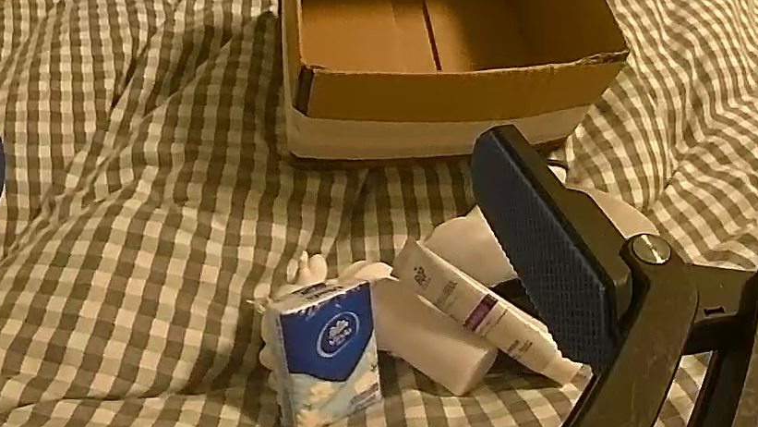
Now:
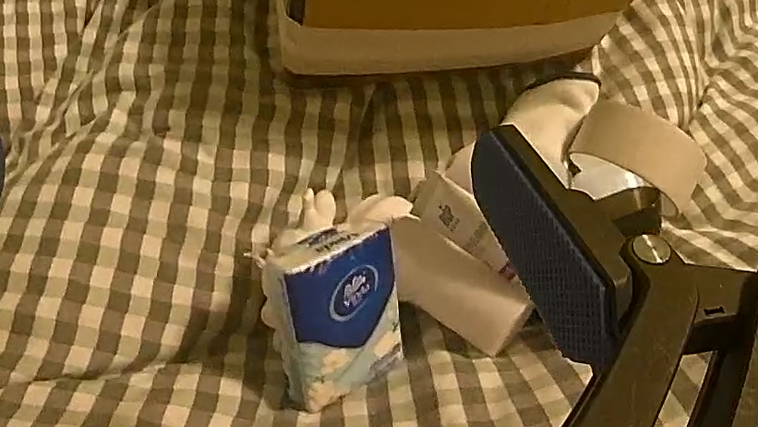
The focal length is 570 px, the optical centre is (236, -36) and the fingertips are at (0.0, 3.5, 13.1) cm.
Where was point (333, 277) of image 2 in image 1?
[321, 320]
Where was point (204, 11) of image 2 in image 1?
[221, 100]
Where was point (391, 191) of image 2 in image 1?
[376, 259]
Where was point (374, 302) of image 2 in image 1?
[355, 344]
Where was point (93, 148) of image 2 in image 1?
[121, 212]
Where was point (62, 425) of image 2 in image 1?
out of view
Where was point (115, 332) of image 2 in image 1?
[134, 364]
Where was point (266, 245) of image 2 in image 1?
[266, 297]
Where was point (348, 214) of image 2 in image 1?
[338, 275]
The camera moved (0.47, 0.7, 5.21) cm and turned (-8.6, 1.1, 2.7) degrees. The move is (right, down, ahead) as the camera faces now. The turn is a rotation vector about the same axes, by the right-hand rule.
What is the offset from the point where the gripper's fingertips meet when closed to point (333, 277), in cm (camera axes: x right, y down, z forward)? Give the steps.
In image 1: (321, 320)
Lens distortion: too large to triangulate
Depth by eye: about 17.8 cm
Right of the camera: about 3.4 cm
Down from the camera: about 11.1 cm
From the fingertips = (right, down, depth) - fingertips = (3.4, 11.1, 17.8) - (0.0, 3.5, 13.1) = (3.4, 7.6, 4.7) cm
Between the fingers? no
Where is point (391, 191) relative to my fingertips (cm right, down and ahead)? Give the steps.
In image 1: (376, 259)
Lens distortion: too large to triangulate
Depth by eye: about 28.0 cm
Right of the camera: about 8.3 cm
Down from the camera: about 12.2 cm
From the fingertips = (right, down, depth) - fingertips = (8.3, 12.2, 28.0) - (0.0, 3.5, 13.1) = (8.3, 8.7, 14.9) cm
Between the fingers? no
